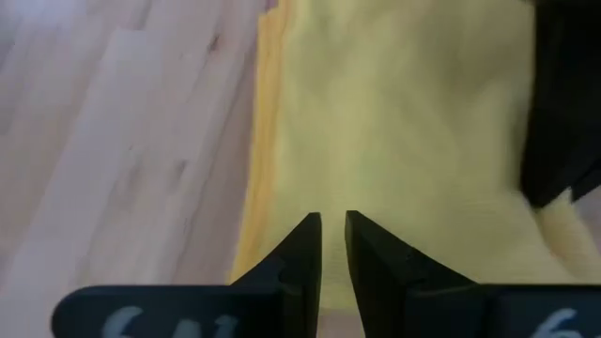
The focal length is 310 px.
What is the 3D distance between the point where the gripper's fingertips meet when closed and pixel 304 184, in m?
0.033

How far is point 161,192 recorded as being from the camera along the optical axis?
6.21 inches

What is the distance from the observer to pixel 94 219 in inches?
6.38

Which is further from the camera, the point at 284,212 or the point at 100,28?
the point at 100,28

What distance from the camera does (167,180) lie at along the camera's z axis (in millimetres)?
159

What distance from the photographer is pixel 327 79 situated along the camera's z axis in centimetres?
15.0

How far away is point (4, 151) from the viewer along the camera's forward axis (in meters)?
0.185

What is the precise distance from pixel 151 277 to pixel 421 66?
0.545ft

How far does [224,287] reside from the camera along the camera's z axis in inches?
1.40

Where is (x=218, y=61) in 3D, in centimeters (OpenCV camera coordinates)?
(-4.7, -6.2, 16.9)

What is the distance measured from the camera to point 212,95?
16.5cm

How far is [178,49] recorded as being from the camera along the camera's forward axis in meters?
0.177

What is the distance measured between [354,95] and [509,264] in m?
0.096

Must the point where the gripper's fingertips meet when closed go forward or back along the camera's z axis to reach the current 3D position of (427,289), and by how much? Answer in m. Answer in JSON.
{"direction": "back", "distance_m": 0.054}

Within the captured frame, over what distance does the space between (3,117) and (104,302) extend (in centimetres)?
23.4

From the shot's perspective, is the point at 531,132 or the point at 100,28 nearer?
the point at 531,132

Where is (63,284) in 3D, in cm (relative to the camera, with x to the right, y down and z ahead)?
(-12.5, 5.8, 15.7)

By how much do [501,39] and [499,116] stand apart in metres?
0.039

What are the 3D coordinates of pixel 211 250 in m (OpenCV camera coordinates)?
(-0.044, 0.037, 0.146)

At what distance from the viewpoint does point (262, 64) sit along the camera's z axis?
0.160 meters

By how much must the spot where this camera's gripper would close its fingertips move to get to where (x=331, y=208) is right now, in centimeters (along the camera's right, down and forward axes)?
(0.2, -0.3, 2.6)

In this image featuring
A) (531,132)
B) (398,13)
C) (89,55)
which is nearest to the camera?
(531,132)

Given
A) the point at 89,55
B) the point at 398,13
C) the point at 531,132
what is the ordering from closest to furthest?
the point at 531,132, the point at 398,13, the point at 89,55

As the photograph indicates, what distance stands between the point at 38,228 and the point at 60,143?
0.050 metres

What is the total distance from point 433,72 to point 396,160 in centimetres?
4.6

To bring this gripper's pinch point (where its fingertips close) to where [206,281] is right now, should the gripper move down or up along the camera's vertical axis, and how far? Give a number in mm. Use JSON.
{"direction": "down", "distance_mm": 32}
